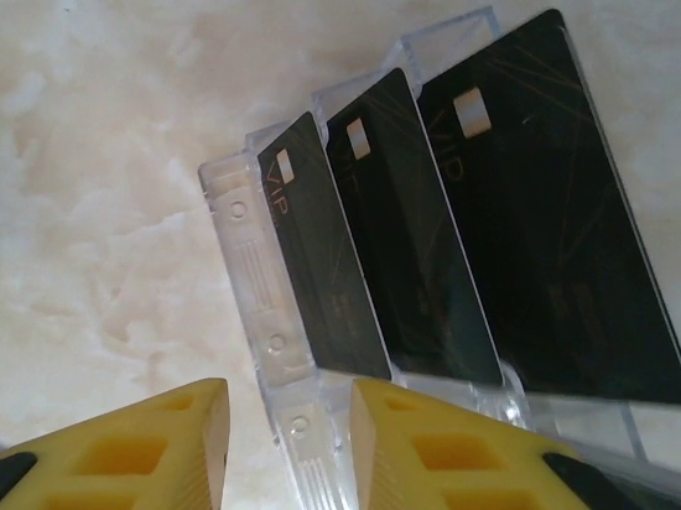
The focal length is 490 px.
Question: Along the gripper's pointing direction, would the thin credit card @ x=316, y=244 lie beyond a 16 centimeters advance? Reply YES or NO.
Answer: NO

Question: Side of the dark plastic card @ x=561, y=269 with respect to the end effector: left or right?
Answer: right

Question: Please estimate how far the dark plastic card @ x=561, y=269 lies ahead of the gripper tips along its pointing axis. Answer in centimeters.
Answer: 2.8

